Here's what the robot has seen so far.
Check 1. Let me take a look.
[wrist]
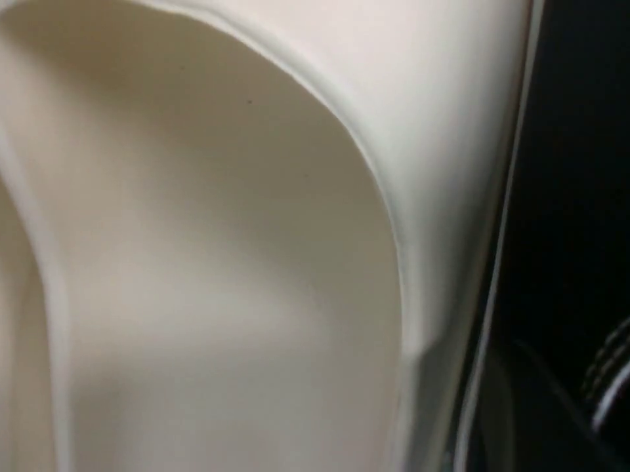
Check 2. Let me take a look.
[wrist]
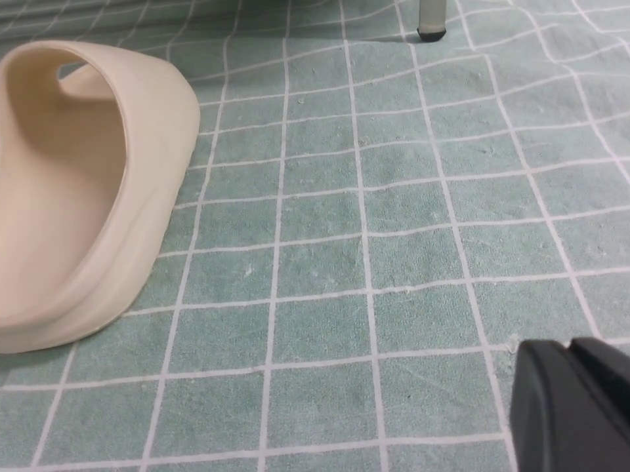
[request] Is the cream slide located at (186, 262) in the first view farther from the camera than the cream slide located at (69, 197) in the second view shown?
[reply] no
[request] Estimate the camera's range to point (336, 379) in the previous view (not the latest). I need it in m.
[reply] 0.153 m
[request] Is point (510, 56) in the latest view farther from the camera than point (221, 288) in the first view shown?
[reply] yes
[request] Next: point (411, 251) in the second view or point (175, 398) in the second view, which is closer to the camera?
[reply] point (175, 398) in the second view
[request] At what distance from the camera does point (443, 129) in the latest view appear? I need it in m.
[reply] 0.375 m
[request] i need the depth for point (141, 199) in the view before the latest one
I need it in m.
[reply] 0.158 m
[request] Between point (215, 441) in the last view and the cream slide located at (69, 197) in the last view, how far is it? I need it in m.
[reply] 0.178 m
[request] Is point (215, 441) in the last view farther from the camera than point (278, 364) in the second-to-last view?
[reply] yes
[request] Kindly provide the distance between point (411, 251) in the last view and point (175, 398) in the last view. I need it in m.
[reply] 0.136 m
